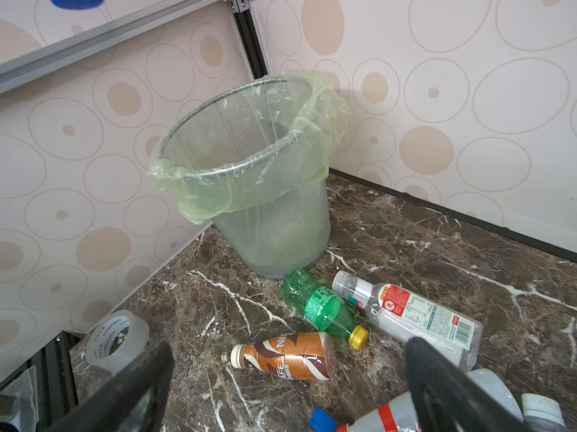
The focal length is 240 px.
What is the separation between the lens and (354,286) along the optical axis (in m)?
0.401

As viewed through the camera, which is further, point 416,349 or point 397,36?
point 397,36

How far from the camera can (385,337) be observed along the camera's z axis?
38.4cm

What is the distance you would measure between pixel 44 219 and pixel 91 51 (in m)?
0.306

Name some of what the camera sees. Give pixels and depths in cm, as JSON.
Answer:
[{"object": "brown bottle", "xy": [286, 357], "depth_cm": 34.6}, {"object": "green bottle", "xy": [321, 307], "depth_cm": 37.8}]

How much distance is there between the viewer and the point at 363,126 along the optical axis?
1.851 ft

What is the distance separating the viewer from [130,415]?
7.6 centimetres

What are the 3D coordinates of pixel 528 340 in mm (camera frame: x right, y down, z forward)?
(332, 161, 338)

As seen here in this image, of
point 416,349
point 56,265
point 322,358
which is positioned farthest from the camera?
point 56,265

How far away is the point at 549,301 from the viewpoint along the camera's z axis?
360mm

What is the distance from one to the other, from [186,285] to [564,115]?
2.303 feet

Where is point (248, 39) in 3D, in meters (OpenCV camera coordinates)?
(-0.100, -0.412, 0.601)

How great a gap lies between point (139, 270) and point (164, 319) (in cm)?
19.4

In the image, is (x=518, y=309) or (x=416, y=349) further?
(x=518, y=309)

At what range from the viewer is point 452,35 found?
356mm

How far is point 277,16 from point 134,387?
0.656 m

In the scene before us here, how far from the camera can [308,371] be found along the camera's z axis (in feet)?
1.098

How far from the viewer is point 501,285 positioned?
15.35 inches
